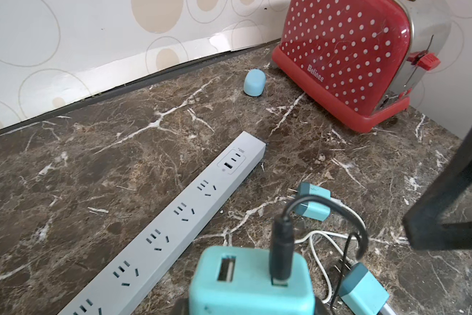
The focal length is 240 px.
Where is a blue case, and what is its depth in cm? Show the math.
Pixel: (254, 83)
Edges: (251, 96), (258, 69)
Span in pixels = √((258 − 251)² + (96 − 69)²) = 28 px
Real span ≈ 5.4 cm
Depth = focal length × real span ÷ span in pixels = 240 × 5.4 ÷ 28 = 46.3 cm
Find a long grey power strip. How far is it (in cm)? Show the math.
Pixel: (143, 253)
Edges: (114, 257), (148, 292)
Span in pixels = √((148 − 114)² + (292 − 257)²) = 49 px
Real span ≈ 4.9 cm
Depth = focal length × real span ÷ span in pixels = 240 × 4.9 ÷ 49 = 24.0 cm
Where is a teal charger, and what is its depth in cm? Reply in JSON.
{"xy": [252, 306], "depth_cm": 7.3}
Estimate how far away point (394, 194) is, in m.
0.396
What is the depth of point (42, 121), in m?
0.380
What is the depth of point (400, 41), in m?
0.348
